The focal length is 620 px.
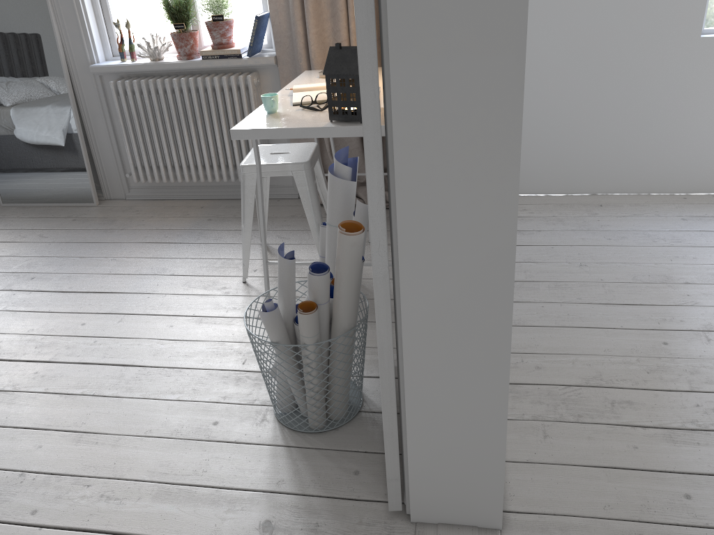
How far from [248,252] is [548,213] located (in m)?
1.57

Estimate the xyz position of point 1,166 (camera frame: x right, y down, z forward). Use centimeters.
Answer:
(-220, -61, 383)

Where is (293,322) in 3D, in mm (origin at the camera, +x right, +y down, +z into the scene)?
(-180, 161, 1745)

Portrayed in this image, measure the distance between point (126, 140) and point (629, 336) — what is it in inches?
113

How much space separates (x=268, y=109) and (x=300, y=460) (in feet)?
4.11

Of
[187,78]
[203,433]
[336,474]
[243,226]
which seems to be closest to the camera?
[336,474]

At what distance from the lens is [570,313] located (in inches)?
93.1

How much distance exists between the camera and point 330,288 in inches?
70.2

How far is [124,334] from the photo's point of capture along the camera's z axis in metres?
2.46

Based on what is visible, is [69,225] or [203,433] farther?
[69,225]

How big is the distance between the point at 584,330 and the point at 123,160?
9.45 feet

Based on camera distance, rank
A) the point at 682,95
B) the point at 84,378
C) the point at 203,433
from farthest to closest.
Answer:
1. the point at 682,95
2. the point at 84,378
3. the point at 203,433

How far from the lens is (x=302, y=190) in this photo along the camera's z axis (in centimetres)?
260

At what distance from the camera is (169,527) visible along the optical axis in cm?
160

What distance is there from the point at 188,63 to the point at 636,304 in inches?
100

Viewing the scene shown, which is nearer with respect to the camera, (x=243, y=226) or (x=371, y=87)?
(x=371, y=87)

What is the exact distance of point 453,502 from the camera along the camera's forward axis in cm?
151

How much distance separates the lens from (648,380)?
1984 mm

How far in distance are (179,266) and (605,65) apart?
7.65 feet

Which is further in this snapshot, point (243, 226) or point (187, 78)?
point (187, 78)

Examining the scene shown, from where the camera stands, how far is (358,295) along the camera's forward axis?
169 centimetres

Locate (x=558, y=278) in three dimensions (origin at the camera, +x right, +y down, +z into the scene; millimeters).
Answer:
(847, 58, 2605)

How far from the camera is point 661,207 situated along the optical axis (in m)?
3.18
